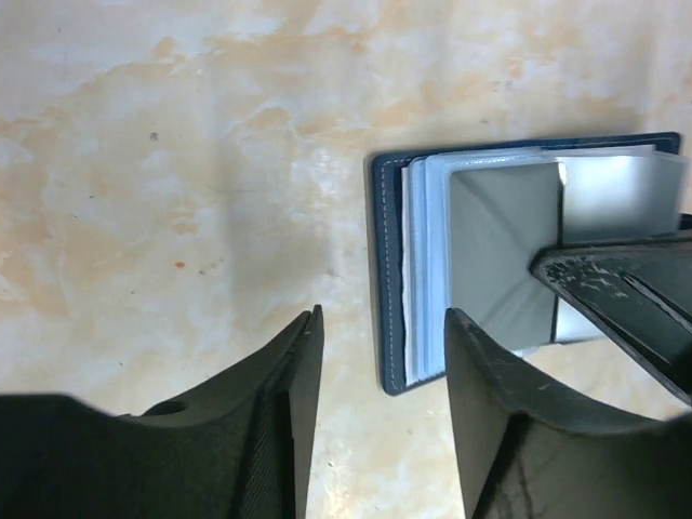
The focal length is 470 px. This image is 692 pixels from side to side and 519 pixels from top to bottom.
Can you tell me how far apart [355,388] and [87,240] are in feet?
0.379

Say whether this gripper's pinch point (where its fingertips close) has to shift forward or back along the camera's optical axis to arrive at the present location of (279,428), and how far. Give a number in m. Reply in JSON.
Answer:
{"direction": "back", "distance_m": 0.061}

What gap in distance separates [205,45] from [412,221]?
0.306ft

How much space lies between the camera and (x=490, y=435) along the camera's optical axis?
0.081 metres

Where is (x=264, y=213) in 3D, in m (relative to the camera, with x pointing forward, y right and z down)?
(0.166, -0.028, -0.016)

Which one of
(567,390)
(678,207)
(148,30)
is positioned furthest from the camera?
(678,207)

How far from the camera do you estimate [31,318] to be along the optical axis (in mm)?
145

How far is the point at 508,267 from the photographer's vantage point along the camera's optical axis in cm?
20.5

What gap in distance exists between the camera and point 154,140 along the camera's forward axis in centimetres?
14.6

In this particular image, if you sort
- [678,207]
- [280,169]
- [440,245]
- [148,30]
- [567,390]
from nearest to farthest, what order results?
[567,390] → [148,30] → [280,169] → [440,245] → [678,207]

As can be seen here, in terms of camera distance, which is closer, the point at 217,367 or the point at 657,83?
the point at 217,367

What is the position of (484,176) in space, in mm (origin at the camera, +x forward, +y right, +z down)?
(190, 58, -34)

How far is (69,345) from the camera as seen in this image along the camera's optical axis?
151 millimetres

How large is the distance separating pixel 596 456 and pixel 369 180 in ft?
0.474

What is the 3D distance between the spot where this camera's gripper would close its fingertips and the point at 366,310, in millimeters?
44

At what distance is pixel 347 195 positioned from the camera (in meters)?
0.177

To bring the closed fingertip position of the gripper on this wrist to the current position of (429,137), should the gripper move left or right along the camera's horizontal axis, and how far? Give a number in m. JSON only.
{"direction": "right", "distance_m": 0.022}

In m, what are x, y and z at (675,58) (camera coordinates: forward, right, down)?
(0.237, 0.179, -0.109)

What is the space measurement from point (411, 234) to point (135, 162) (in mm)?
99

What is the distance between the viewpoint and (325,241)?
0.178m

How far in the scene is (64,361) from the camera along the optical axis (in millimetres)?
151

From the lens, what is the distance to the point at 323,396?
194 mm

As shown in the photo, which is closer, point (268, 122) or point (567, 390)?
point (567, 390)

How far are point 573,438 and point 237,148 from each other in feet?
0.451

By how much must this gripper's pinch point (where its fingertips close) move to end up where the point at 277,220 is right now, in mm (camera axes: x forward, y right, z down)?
(20, -36, -33)

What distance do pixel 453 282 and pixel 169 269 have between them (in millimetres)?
111
